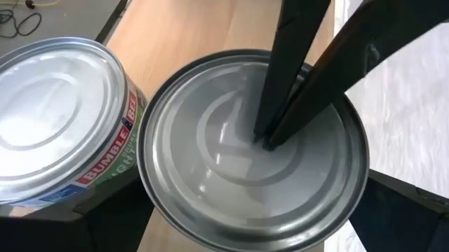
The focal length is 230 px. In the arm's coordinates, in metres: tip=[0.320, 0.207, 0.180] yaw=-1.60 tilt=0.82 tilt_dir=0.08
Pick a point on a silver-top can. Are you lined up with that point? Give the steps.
Silver-top can: at (210, 161)
Spot straight below the gripper: (247, 167)
Offset right in the picture ≈ -0.014 m
Offset up in the picture ≈ -0.004 m
Picture right, in the arm's axes = (cos(yaw), sin(yaw)) = (cos(-1.60), sin(-1.60)) = (-0.029, -1.000)
Picture up, in the arm's axes = (-sin(yaw), cos(yaw)) = (1.000, -0.029)
Move = offset right × picture right + offset up × picture up = -0.014 × (-0.029, -1.000) + (-0.004) × (1.000, -0.029) = (-0.004, 0.014) m
Target = tip + move = (0.320, 0.207) + (-0.004, 0.014) = (0.316, 0.221) m
Length of the move = √((-0.004)² + 0.014²) = 0.015 m
Lined up (within 0.02 m)? 0.015 < 0.02, so yes
